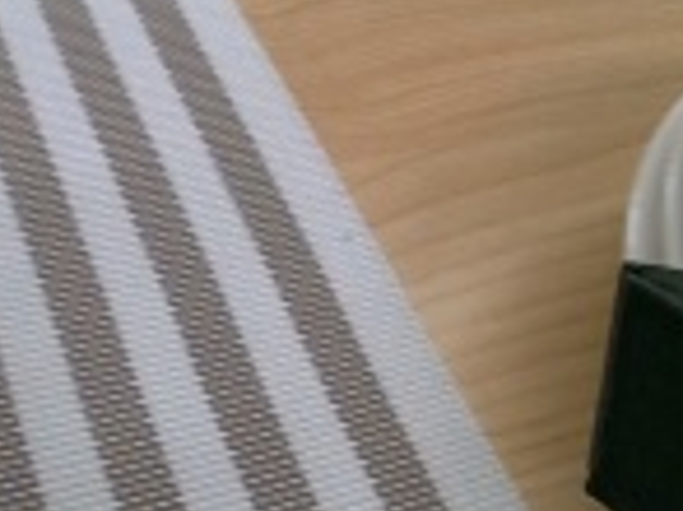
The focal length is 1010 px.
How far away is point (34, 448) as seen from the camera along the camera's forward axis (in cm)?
16.4

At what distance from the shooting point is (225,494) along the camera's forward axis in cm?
17.1

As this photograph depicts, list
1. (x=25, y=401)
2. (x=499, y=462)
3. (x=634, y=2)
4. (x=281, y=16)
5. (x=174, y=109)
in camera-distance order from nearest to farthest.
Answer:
(x=25, y=401), (x=499, y=462), (x=174, y=109), (x=281, y=16), (x=634, y=2)

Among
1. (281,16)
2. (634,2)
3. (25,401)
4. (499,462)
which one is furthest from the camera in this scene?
(634,2)

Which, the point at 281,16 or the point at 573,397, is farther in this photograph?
the point at 281,16

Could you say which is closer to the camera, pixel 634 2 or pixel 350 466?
pixel 350 466

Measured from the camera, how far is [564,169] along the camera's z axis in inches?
9.91

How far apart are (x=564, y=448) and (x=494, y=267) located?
4.2 centimetres

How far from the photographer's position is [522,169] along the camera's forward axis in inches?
9.69

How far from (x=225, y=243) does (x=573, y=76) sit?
0.115 metres

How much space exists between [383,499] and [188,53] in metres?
0.111

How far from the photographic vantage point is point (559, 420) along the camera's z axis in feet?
0.678

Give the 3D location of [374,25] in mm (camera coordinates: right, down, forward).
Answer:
(7, -58, 261)

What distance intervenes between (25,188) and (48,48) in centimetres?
4.2

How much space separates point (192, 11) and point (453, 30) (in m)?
0.069

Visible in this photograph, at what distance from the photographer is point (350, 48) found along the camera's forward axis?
9.97 inches

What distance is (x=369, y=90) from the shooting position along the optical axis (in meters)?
0.246

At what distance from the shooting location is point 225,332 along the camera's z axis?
0.191 meters

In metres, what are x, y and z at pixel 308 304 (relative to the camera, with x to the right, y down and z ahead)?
(-0.007, 0.010, 0.202)

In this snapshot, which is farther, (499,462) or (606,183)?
(606,183)

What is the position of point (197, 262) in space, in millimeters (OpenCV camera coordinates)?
(-29, 1, 198)

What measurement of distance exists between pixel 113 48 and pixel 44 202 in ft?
0.162

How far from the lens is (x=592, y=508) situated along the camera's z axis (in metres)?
0.197
